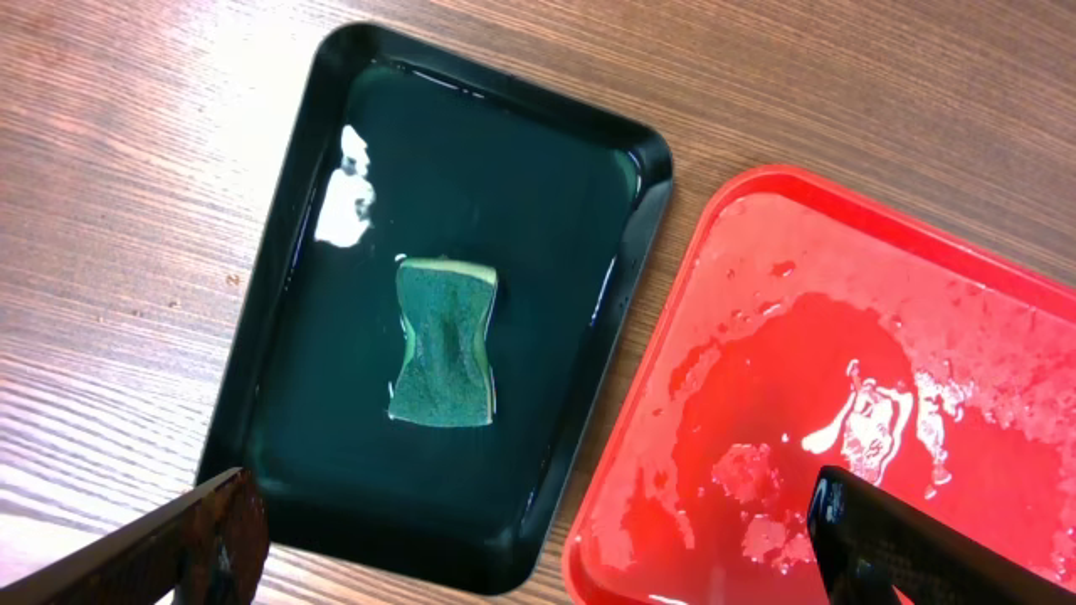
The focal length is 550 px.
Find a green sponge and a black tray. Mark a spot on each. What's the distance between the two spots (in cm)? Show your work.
Green sponge: at (444, 341), depth ≈ 29.1 cm
Black tray: at (555, 219), depth ≈ 31.5 cm
Gap across the image ≈ 9.1 cm
Depth gap = 31.5 − 29.1 = 2.4 cm
Total distance = √(gap across the image² + depth gap²) = √(9.1² + 2.4²) = 9.4 cm
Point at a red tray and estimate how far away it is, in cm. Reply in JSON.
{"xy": [942, 336], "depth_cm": 34.8}
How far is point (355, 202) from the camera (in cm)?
30.2
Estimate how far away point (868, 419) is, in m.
0.35
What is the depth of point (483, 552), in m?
0.33
